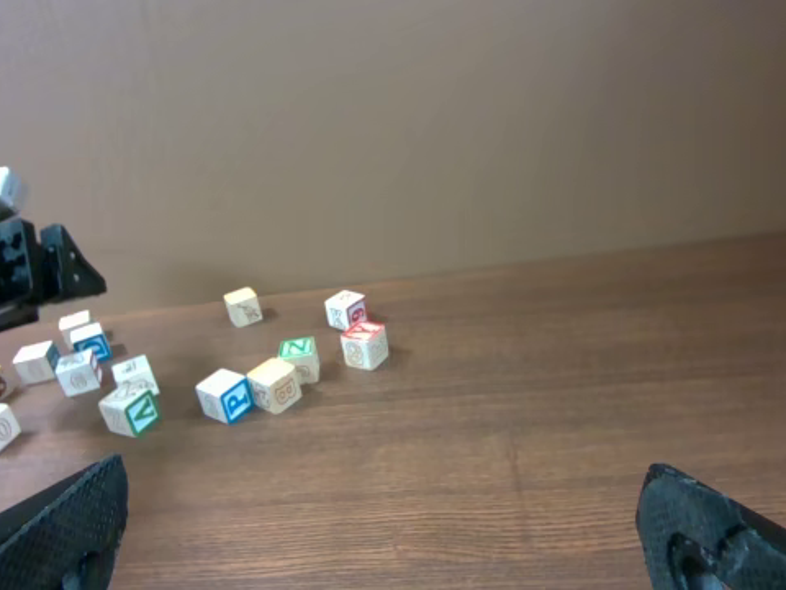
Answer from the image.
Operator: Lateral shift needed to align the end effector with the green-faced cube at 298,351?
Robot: That's 2.9 inches left.
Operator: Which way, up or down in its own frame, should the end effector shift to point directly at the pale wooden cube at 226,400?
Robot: It's down.
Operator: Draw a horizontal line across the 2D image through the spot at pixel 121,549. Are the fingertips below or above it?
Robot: The fingertips appear above the spot at pixel 121,549 in the 2D image.
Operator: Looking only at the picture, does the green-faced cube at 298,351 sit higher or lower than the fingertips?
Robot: In the picture, the green-faced cube at 298,351 appears higher than the fingertips.
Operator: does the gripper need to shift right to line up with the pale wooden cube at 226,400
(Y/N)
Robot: N.
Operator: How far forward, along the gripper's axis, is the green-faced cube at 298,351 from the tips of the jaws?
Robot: The green-faced cube at 298,351 is 12.7 inches ahead.
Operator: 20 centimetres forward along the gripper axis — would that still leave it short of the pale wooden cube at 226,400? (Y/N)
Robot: Y.
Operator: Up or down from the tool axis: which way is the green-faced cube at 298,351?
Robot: You'd move down.
